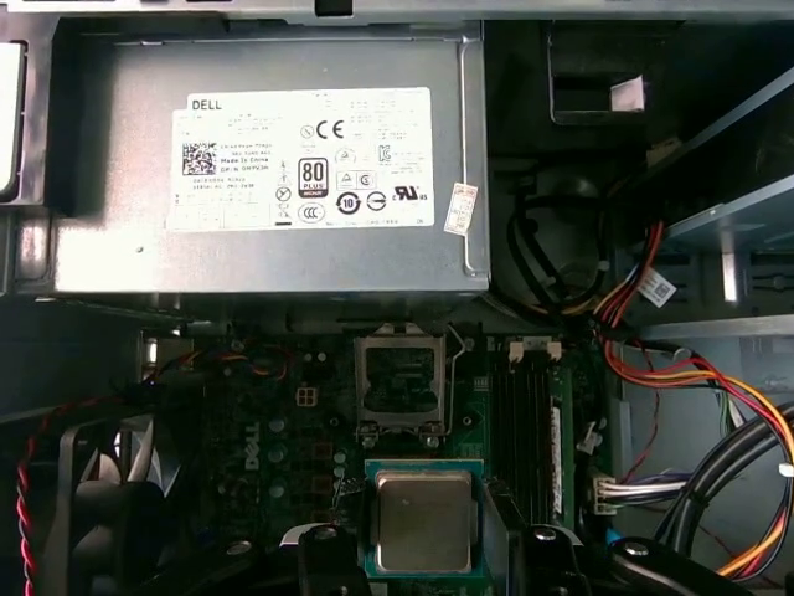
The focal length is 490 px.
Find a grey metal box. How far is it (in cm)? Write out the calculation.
Location: (117, 247)
Edge pixels: (79, 164), (484, 161)
Apparent size = √((484 - 79)² + (164 - 161)²) = 405 px
Real size ≈ 12.2 cm
Depth = focal length · real size / apparent size = 490 · 12.2 / 405 = 14.8 cm
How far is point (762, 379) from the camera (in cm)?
24.1
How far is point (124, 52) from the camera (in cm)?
14.9
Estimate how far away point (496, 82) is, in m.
0.195
